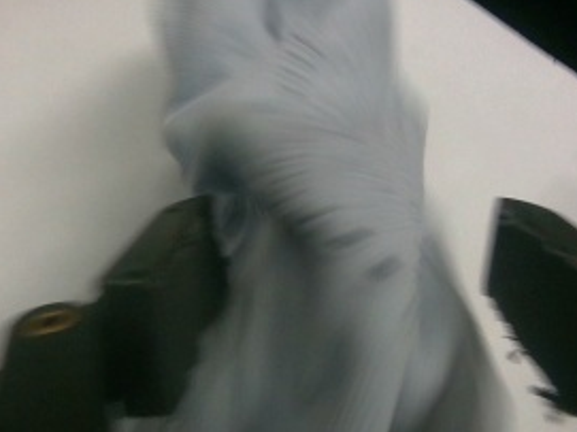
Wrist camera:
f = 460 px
> The spot at pixel (162, 318) vs the spot at pixel (81, 250), which is nearer the lens?
(A) the spot at pixel (81, 250) (B) the spot at pixel (162, 318)
(B)
> The spot at pixel (446, 88) vs the spot at pixel (452, 247), which is nearer the lens?
(A) the spot at pixel (452, 247) (B) the spot at pixel (446, 88)
(A)
> The spot at pixel (529, 196) vs the spot at pixel (120, 286), which is nearer the lens?
(A) the spot at pixel (120, 286) (B) the spot at pixel (529, 196)
(A)
> Estimate the true distance between the spot at pixel (81, 250) and the spot at pixel (529, 196).
(A) 36 inches (B) 19 inches (C) 10 inches
(C)
